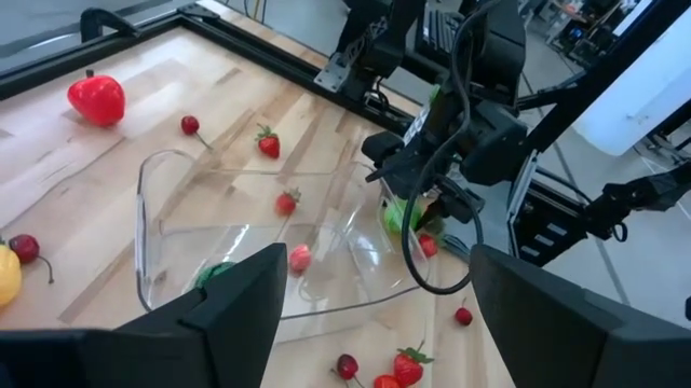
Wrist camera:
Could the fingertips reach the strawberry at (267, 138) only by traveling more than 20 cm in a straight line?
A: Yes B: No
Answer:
A
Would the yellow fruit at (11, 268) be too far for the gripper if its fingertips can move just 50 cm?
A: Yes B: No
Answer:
B
